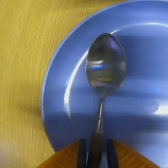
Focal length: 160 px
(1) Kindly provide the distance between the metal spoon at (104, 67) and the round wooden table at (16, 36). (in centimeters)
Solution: 16 centimeters
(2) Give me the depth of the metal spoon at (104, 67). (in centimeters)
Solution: 14 centimeters
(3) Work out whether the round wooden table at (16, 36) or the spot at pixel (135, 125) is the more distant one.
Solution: the round wooden table at (16, 36)
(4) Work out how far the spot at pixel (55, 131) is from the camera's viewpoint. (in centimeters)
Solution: 15 centimeters
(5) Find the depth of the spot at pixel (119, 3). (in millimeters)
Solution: 128 millimeters
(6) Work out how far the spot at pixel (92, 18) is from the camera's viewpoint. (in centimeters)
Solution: 14 centimeters
